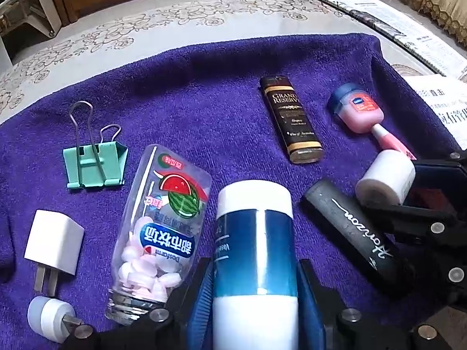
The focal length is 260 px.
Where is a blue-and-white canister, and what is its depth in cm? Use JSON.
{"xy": [255, 304], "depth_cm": 8.7}
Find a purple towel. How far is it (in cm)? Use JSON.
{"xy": [192, 100], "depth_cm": 17.7}
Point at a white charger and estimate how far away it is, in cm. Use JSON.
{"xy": [53, 243], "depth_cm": 9.9}
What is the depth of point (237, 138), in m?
0.16
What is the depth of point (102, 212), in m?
0.14
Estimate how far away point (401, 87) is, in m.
0.17
